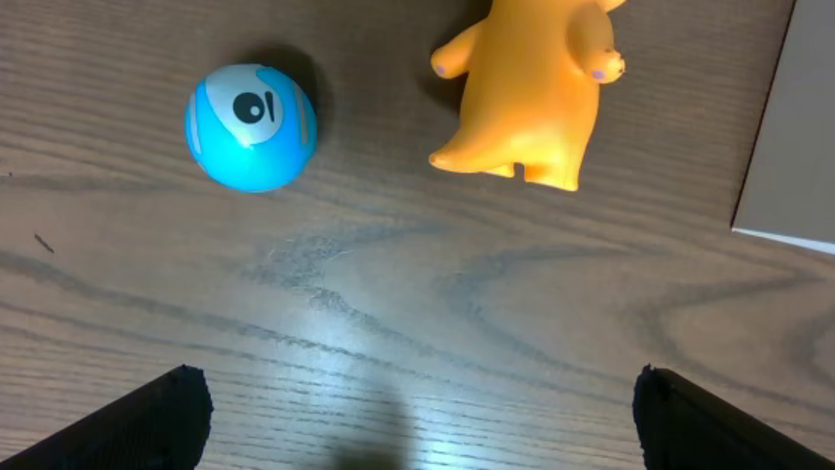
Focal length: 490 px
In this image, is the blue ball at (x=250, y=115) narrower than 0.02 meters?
no
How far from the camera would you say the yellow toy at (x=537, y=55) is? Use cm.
~20.6 centimeters
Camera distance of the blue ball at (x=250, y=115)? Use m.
~0.205 meters
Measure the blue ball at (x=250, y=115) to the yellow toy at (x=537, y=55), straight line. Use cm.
~12.2 centimeters
